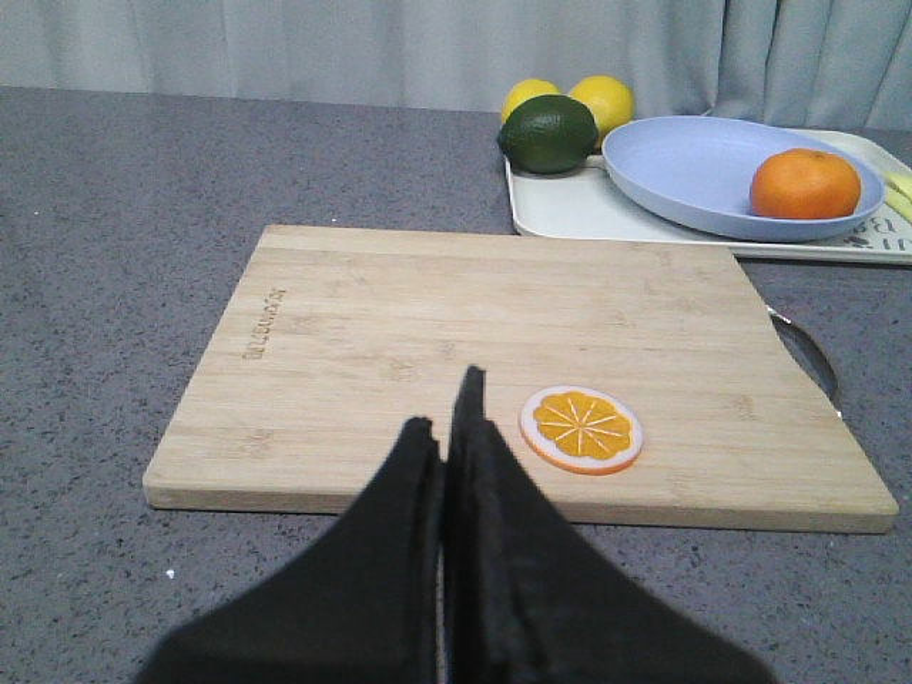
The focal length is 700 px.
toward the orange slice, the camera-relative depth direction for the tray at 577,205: closer
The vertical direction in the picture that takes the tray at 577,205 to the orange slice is down.
